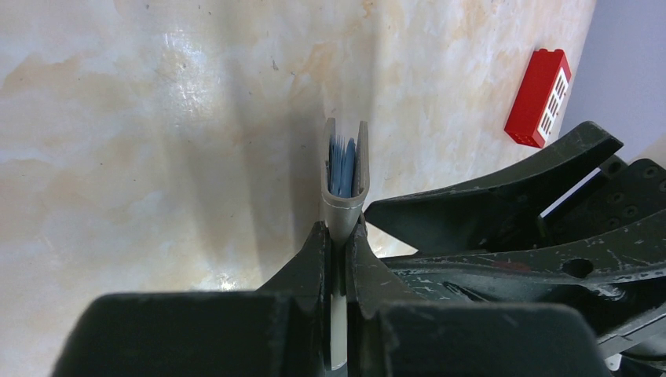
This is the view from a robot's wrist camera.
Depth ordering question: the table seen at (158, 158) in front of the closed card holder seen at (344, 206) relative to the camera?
nope
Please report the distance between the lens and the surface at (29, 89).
~10 cm
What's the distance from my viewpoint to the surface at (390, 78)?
~22 cm
